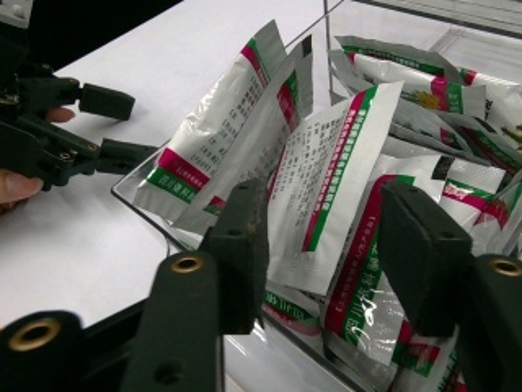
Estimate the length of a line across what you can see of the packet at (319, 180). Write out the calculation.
Actual size ~ 6.4 cm
Endpoints: (281, 283), (351, 98)
Size in the image = sqrt((351 - 281)**2 + (283 - 98)**2) = 198 px
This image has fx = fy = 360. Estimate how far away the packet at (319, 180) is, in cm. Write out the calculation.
Depth = focal length * actual size / size in the image = 360 * 6.4 / 198 = 11.6 cm
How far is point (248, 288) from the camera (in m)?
0.072
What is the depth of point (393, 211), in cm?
8.7
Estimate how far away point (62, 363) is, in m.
0.049
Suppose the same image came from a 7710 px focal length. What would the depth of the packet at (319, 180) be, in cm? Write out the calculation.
Depth = focal length * actual size / size in the image = 7710 * 6.4 / 198 = 249.2 cm
